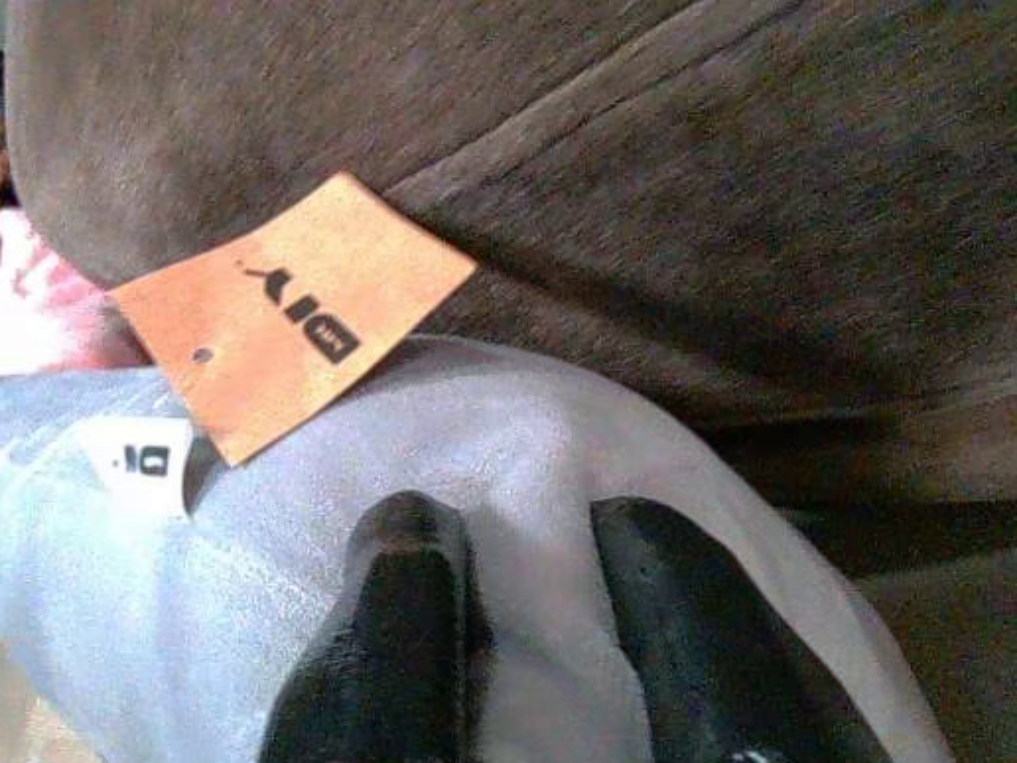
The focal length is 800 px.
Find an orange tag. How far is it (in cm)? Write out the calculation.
Position in the image: (263, 326)
Edge pixels: (170, 382), (406, 221)
Apparent size = sqrt((406 - 170)^2 + (382 - 221)^2) = 286 px
True size ≈ 5.2 cm
Distance = focal length * true size / apparent size = 800 * 5.2 / 286 = 14.5 cm
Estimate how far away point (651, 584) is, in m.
0.07
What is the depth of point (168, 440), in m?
0.15
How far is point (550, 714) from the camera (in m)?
0.07
